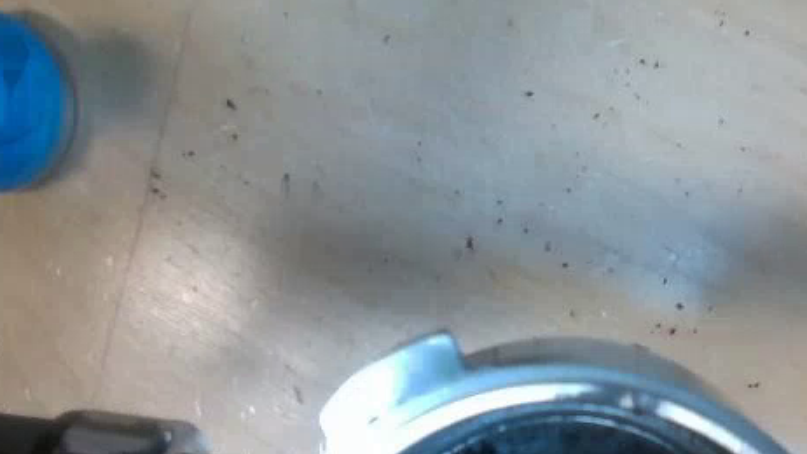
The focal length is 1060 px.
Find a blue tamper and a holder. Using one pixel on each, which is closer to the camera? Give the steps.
Blue tamper: pixel (11, 93), depth ≈ 29.1 cm
Holder: pixel (587, 372), depth ≈ 10.3 cm
Comparison: 10.3 < 29.1
Closer: holder
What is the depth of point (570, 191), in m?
0.270
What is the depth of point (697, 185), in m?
0.261
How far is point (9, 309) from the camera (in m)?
0.316
